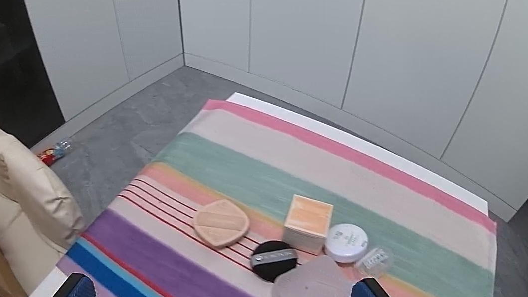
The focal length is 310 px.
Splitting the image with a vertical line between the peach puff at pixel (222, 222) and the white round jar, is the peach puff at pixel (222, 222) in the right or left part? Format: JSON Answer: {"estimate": "left"}
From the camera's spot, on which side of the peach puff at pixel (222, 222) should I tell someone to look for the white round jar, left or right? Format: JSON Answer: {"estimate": "right"}
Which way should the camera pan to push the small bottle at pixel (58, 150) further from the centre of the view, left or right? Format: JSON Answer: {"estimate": "right"}
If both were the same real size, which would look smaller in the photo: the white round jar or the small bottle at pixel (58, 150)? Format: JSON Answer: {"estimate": "the small bottle"}
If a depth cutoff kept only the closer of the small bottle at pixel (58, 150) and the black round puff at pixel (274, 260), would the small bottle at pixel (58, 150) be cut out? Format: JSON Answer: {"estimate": "yes"}
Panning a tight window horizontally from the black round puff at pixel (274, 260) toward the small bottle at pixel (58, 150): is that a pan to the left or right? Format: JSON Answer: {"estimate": "left"}
